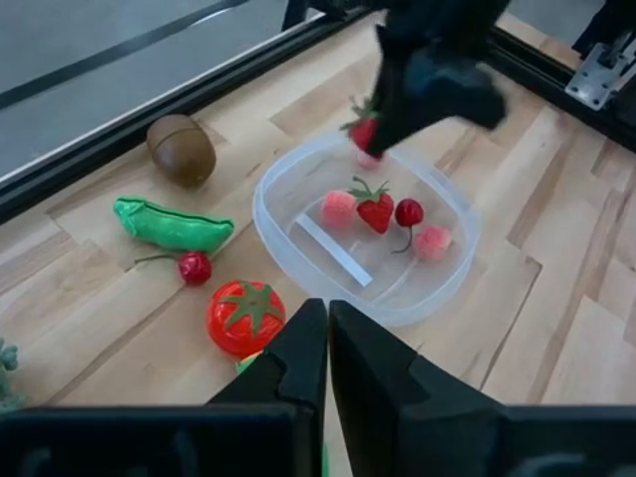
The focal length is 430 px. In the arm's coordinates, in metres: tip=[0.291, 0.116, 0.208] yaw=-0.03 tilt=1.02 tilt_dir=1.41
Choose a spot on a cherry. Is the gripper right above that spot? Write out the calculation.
Cherry: at (196, 269)
Spot straight below the gripper: (236, 468)
Error right in the image ≈ -0.042 m
Error up in the image ≈ 0.128 m
Image right, in the arm's axes = (cos(yaw), sin(yaw)) = (cos(-0.03), sin(-0.03)) = (1.000, -0.030)
Image up, in the arm's axes = (-sin(yaw), cos(yaw)) = (0.030, 1.000)
Move = error right * image right + error up * image up = -0.042 * (1.000, -0.030) + 0.128 * (0.030, 1.000) = (-0.038, 0.129) m
New position = tip + move = (0.291, 0.116) + (-0.038, 0.129) = (0.253, 0.245) m
Distance to move = sqrt((-0.038)^2 + 0.129^2) = 0.134 m
Lined up (within 0.02 m)? 0.134 >= 0.02, so no
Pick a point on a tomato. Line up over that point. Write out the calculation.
Tomato: at (245, 318)
Spot straight below the gripper: (236, 468)
Error right in the image ≈ -0.006 m (as if seen from straight overhead; perspective puts the point's pixel right of the landing spot)
Error up in the image ≈ 0.078 m
Image right, in the arm's axes = (cos(yaw), sin(yaw)) = (cos(-0.03), sin(-0.03)) = (1.000, -0.030)
Image up, in the arm's axes = (-sin(yaw), cos(yaw)) = (0.030, 1.000)
Move = error right * image right + error up * image up = -0.006 * (1.000, -0.030) + 0.078 * (0.030, 1.000) = (-0.004, 0.078) m
New position = tip + move = (0.291, 0.116) + (-0.004, 0.078) = (0.287, 0.194) m
Distance to move = sqrt((-0.004)^2 + 0.078^2) = 0.078 m
Lined up before moving (within 0.02 m)? 0.078 >= 0.02, so no
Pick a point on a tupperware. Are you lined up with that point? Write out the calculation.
Tupperware: at (371, 227)
Spot straight below the gripper: (236, 468)
Error right in the image ≈ 0.101 m
Error up in the image ≈ 0.191 m
Image right, in the arm's axes = (cos(yaw), sin(yaw)) = (cos(-0.03), sin(-0.03)) = (1.000, -0.030)
Image up, in the arm's axes = (-sin(yaw), cos(yaw)) = (0.030, 1.000)
Move = error right * image right + error up * image up = 0.101 * (1.000, -0.030) + 0.191 * (0.030, 1.000) = (0.107, 0.188) m
New position = tip + move = (0.291, 0.116) + (0.107, 0.188) = (0.398, 0.304) m
Distance to move = sqrt(0.107^2 + 0.188^2) = 0.216 m
Lined up (within 0.02 m)? 0.216 >= 0.02, so no
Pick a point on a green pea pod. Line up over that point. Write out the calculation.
Green pea pod: at (175, 224)
Spot straight below the gripper: (236, 468)
Error right in the image ≈ -0.063 m
Error up in the image ≈ 0.158 m
Image right, in the arm's axes = (cos(yaw), sin(yaw)) = (cos(-0.03), sin(-0.03)) = (1.000, -0.030)
Image up, in the arm's axes = (-sin(yaw), cos(yaw)) = (0.030, 1.000)
Move = error right * image right + error up * image up = -0.063 * (1.000, -0.030) + 0.158 * (0.030, 1.000) = (-0.058, 0.160) m
New position = tip + move = (0.291, 0.116) + (-0.058, 0.160) = (0.233, 0.276) m
Distance to move = sqrt((-0.058)^2 + 0.160^2) = 0.170 m
Lined up before moving (within 0.02 m)? 0.170 >= 0.02, so no
